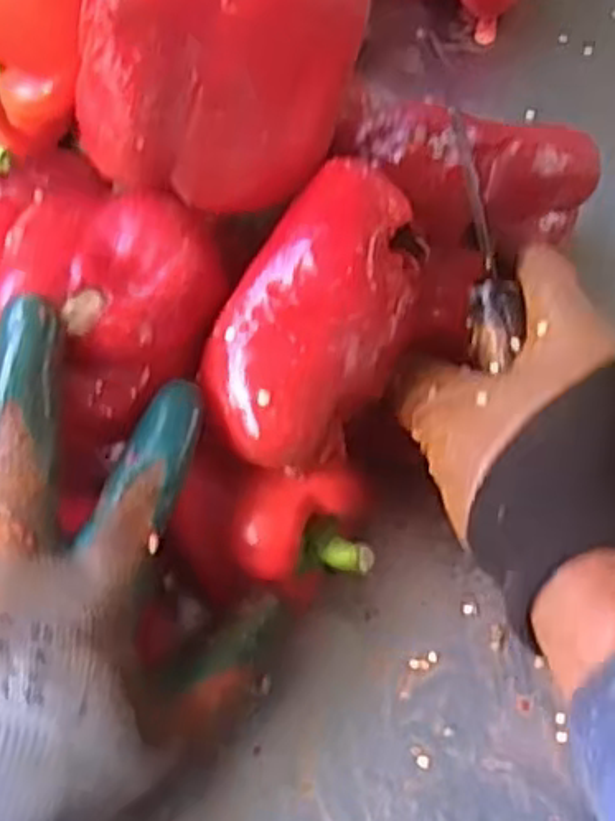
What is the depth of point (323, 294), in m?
0.34
